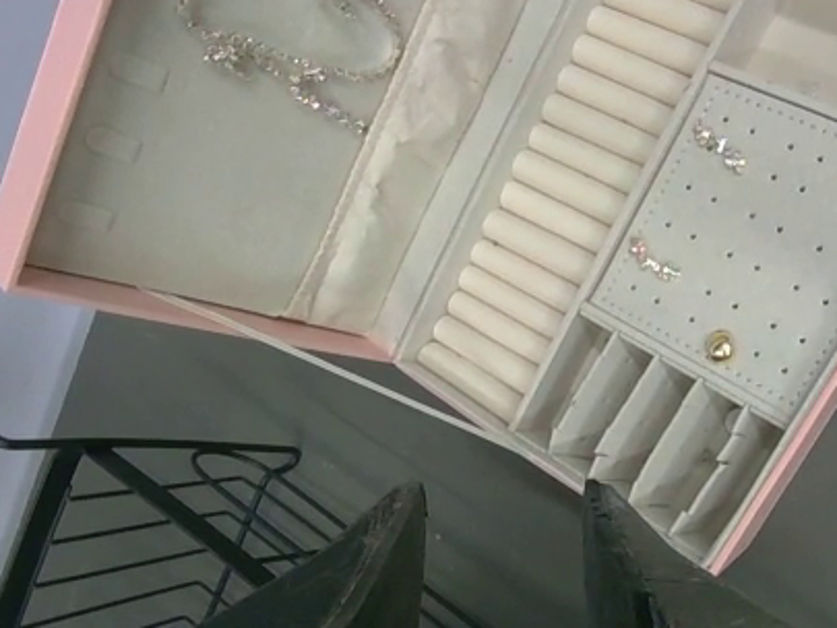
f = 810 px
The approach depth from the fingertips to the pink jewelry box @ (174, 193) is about 6 in.
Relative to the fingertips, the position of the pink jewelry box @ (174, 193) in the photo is higher.
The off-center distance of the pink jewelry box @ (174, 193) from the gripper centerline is 5 in to the left.
